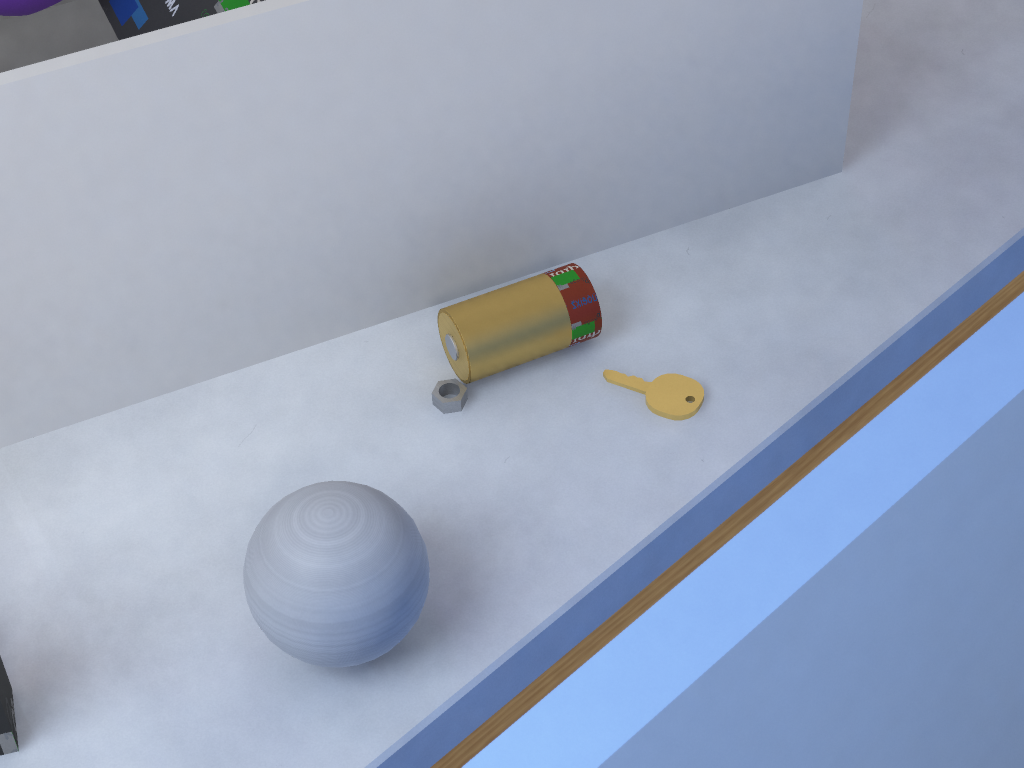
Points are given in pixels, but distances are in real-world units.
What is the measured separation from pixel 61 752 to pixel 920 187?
459 millimetres

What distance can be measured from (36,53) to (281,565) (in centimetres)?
41.6

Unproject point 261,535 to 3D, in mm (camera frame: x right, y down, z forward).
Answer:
(-88, 53, 678)

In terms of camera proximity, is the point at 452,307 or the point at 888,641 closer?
the point at 888,641

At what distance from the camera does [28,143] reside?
2.286ft

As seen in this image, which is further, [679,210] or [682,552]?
[679,210]

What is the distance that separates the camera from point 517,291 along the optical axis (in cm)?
79.7

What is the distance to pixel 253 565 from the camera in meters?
0.676

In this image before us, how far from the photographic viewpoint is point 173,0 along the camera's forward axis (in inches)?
32.11

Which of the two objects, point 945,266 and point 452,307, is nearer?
point 452,307

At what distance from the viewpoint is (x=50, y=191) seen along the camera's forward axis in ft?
2.344

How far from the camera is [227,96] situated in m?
0.720

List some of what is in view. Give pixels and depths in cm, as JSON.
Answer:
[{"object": "ball", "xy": [336, 574], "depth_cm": 66.1}, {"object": "key", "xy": [664, 393], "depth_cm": 79.5}]

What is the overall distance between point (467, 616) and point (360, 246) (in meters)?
0.170

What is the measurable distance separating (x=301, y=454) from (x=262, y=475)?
0.061 ft

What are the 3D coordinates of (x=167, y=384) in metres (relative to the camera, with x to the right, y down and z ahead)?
(-0.143, 0.000, 0.803)

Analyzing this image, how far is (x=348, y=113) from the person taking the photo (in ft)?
2.461

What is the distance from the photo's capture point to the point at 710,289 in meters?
0.843
